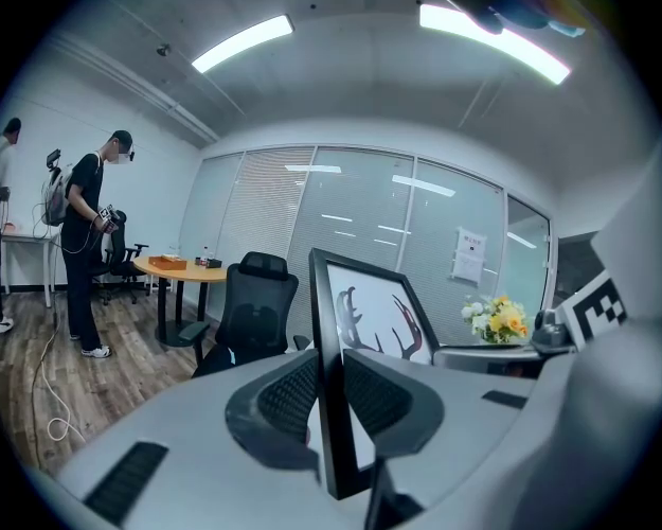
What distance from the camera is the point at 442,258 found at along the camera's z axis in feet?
4.329

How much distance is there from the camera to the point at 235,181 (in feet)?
6.281

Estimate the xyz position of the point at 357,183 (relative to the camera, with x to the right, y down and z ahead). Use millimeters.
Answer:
(271, -831, 1525)

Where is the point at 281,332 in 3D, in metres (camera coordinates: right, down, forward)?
(-0.353, 0.478, 1.053)

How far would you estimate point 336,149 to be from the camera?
1.603 metres

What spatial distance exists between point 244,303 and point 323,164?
160.9 cm

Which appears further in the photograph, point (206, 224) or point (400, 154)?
point (206, 224)

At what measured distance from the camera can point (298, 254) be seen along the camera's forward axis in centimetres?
163.2

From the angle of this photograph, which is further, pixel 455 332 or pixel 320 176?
pixel 320 176

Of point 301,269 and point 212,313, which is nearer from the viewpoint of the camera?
point 301,269

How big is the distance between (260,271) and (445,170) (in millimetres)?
2028

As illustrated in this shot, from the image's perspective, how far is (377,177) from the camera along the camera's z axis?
1.483 meters

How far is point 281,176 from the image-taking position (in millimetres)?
1738

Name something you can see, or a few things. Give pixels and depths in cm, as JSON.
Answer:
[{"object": "paper notice", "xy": [471, 257], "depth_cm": 125.4}]

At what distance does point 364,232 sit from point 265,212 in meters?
1.173

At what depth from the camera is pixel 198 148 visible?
2.111 metres

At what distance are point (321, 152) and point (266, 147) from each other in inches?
32.64

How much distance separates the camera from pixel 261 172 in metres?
1.817
